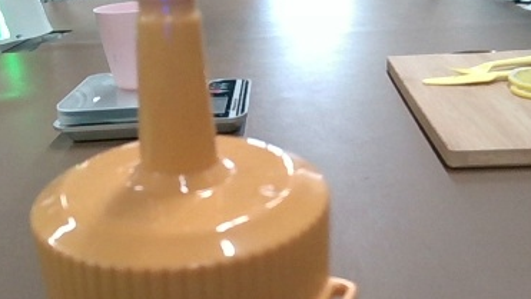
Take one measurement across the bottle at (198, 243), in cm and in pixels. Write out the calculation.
Physical size ≈ 5.1 cm
Edge pixels: (47, 286), (328, 207)
Apparent size = √((328 - 47)² + (286 - 207)²) = 292 px
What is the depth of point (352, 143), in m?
0.52
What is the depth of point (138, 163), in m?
0.10
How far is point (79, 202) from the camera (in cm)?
9.6
